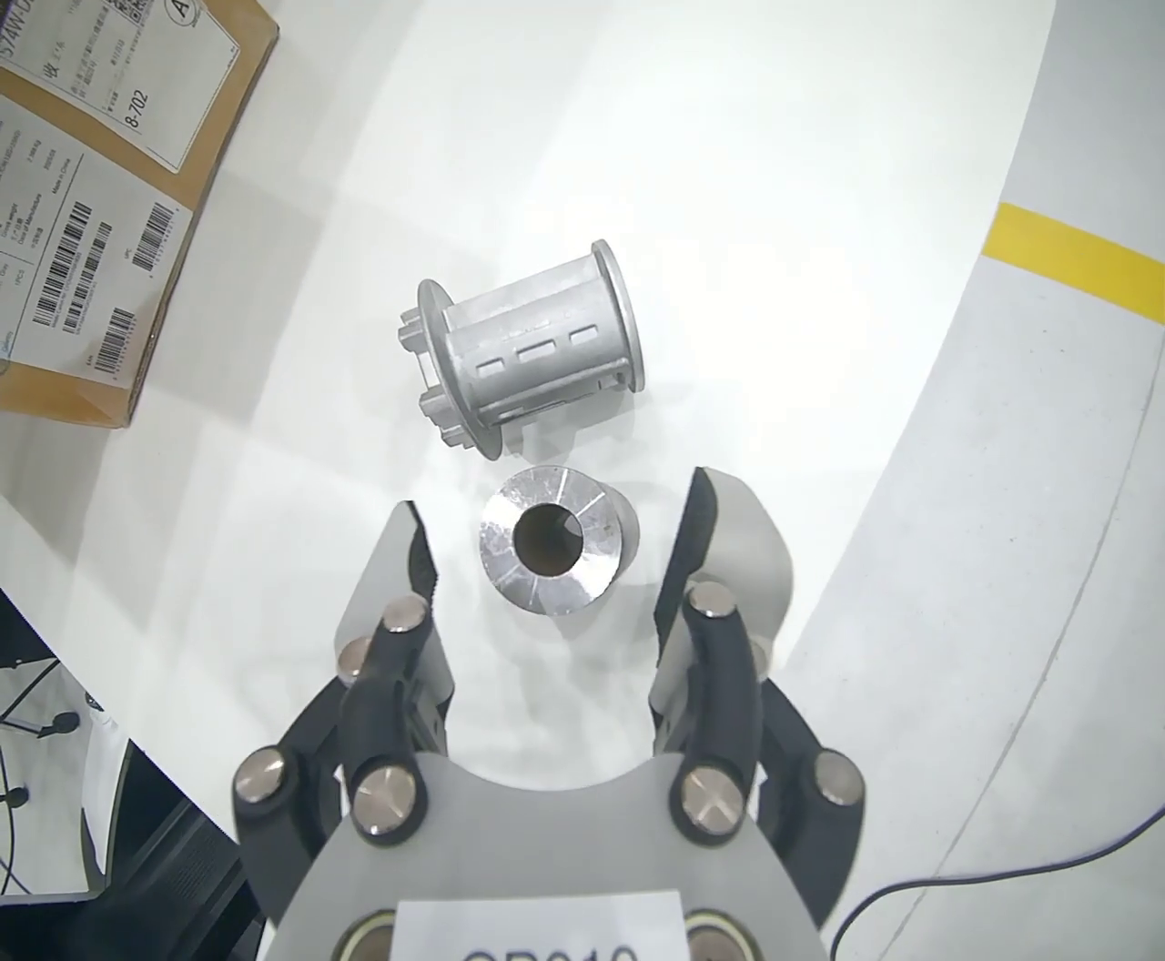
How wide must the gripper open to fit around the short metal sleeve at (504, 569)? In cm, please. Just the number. 4
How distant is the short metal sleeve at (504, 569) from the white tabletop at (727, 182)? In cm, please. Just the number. 16
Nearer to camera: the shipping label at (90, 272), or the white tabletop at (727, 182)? white tabletop
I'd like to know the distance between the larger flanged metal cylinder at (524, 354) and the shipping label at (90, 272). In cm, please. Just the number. 24
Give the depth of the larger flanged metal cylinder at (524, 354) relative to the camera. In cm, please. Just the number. 13
